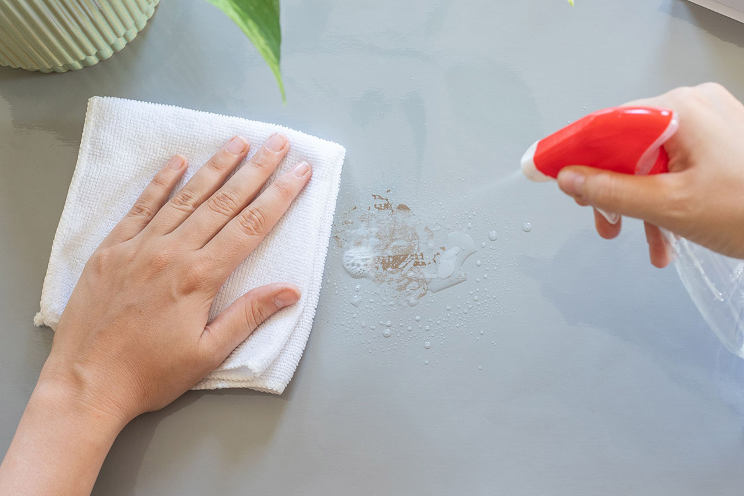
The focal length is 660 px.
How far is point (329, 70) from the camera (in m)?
0.387
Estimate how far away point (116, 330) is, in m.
0.348
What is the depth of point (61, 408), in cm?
34.1
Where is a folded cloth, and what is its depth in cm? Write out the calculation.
Pixel: (275, 260)
Edges: (81, 141), (315, 299)
Apparent size = √((315 - 81)² + (299 - 141)²) = 282 px
Actual size ≈ 15.7 cm
Distance from the camera = focal length × actual size / apparent size = 660 × 15.7 / 282 = 36.7 cm
